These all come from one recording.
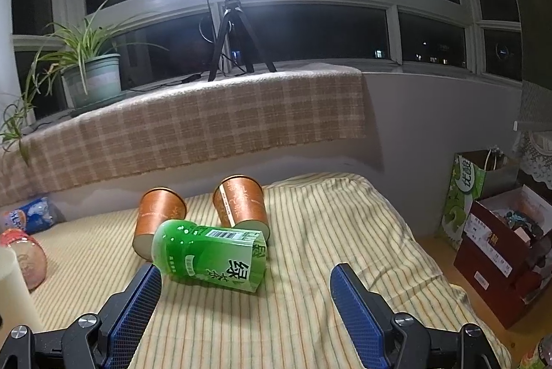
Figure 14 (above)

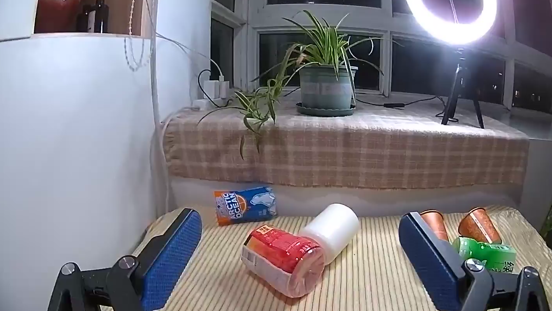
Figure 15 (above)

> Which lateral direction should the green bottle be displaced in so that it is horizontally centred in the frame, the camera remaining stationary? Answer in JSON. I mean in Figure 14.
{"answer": "right"}
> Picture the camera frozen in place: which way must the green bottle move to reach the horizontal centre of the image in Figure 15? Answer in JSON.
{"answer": "left"}
